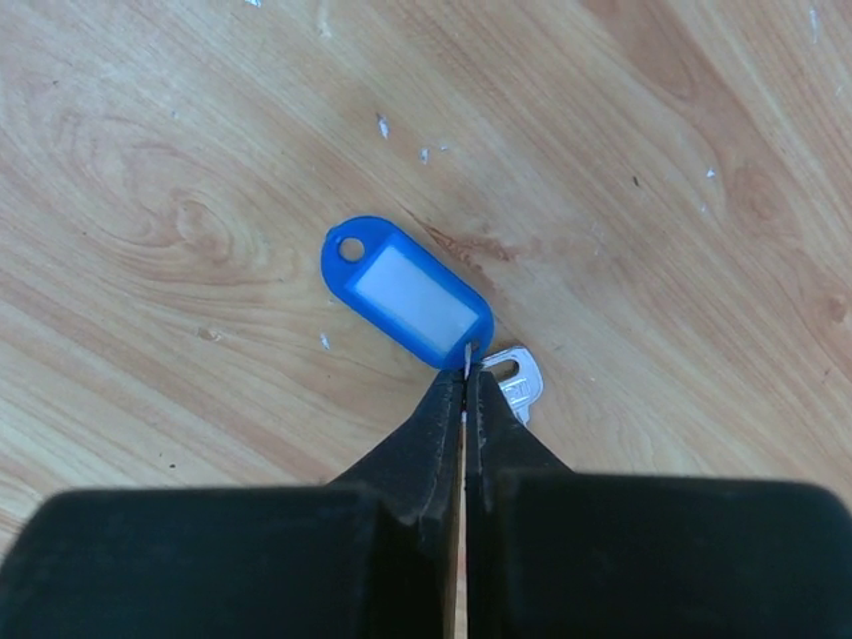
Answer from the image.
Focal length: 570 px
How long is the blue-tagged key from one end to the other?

49mm

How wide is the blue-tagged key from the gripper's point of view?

21mm

